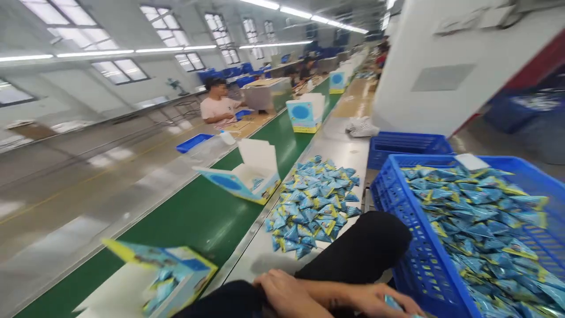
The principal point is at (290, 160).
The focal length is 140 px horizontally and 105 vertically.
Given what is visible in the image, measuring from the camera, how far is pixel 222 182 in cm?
61.5

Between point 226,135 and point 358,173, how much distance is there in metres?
1.088

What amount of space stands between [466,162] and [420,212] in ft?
1.363

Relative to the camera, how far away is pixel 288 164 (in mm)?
1545

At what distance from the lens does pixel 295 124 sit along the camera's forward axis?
122.7 cm

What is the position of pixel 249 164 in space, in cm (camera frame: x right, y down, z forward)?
(-23.2, 3.2, 77.7)

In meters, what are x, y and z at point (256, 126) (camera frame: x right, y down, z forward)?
(-0.399, -0.518, 1.605)

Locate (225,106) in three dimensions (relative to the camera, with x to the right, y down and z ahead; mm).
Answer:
(-820, -899, 1754)

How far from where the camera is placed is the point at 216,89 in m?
1.535

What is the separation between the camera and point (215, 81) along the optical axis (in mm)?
1494

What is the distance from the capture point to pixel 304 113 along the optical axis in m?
1.092

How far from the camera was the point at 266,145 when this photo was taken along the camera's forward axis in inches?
24.36

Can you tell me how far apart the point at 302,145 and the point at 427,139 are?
4.447 feet

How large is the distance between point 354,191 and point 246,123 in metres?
1.580

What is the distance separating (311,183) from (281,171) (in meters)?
0.927

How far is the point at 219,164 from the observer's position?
3.675 feet

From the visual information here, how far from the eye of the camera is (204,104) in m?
1.607

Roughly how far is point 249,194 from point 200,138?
143.1 cm
